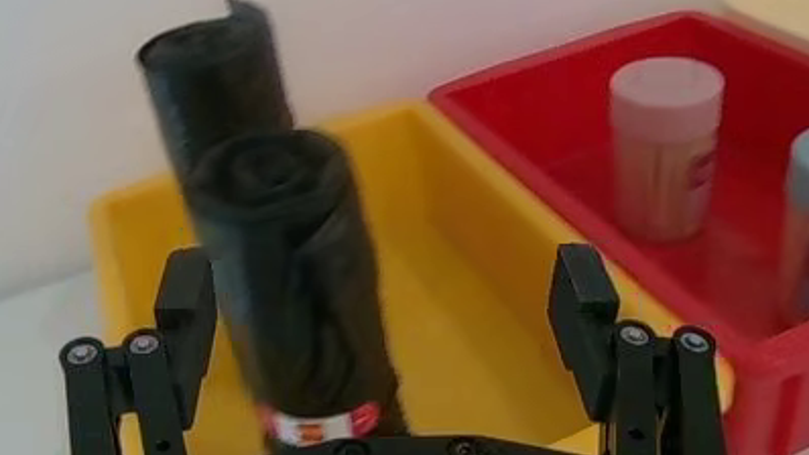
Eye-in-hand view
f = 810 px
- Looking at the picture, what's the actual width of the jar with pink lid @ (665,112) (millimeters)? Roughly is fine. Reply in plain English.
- Looks like 45 mm.
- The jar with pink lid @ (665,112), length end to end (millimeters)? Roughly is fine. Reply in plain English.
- close to 90 mm
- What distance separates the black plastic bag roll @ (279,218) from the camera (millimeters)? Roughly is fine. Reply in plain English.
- That's 188 mm.
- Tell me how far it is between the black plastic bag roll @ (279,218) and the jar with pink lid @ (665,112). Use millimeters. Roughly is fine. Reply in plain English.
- roughly 238 mm
